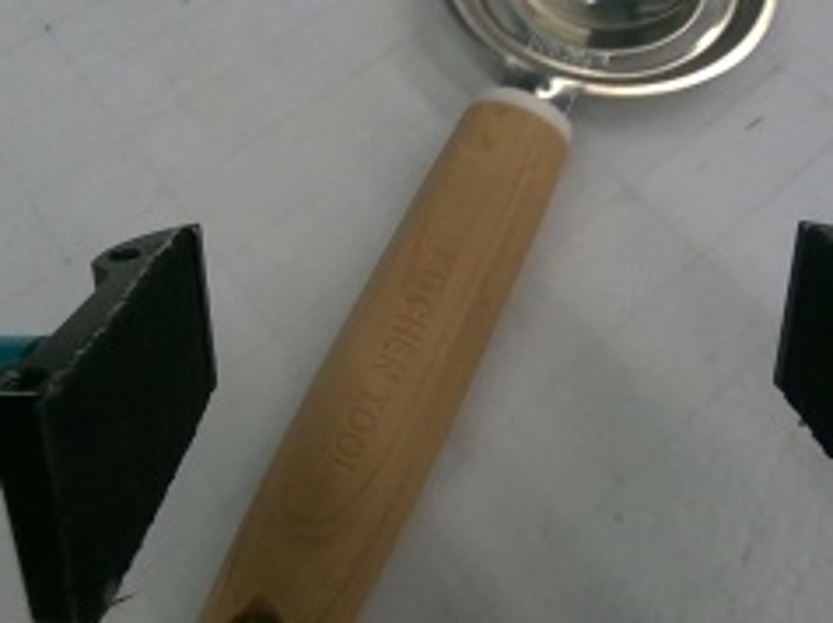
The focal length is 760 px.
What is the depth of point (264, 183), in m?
0.16
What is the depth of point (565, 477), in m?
0.13
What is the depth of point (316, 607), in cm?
10.7
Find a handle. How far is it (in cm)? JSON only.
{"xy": [369, 432], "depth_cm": 11.6}
